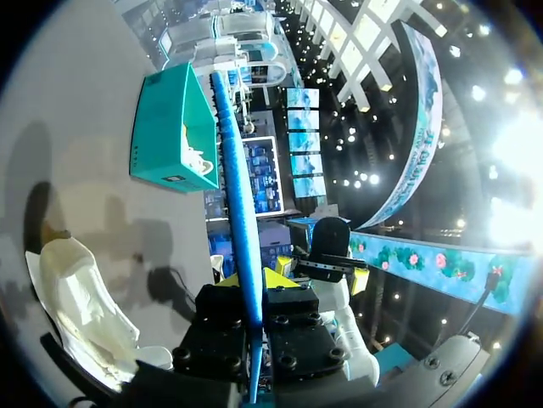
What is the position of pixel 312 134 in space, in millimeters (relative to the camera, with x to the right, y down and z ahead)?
(1764, -2603, 6304)

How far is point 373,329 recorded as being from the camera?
409.1 cm

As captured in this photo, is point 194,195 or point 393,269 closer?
point 194,195

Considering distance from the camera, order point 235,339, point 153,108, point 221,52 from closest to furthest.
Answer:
1. point 235,339
2. point 153,108
3. point 221,52

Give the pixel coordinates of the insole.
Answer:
(237, 187)

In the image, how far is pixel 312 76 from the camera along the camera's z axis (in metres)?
5.979

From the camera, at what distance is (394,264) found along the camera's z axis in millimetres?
3649

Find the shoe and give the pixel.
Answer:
[75, 297]

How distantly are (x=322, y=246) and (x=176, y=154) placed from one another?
1.060 feet

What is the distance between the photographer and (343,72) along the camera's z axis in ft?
15.139

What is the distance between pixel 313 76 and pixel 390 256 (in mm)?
7158

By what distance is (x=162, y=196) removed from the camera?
477 mm

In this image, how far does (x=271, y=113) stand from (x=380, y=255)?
6.048 m

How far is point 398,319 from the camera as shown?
325.2cm

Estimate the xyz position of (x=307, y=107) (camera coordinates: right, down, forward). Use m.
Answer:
(1.599, -3.693, 6.096)

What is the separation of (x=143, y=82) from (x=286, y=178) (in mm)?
6182

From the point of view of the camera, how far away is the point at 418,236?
124.24 inches

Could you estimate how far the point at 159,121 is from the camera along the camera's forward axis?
0.321m

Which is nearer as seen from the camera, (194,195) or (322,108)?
(194,195)
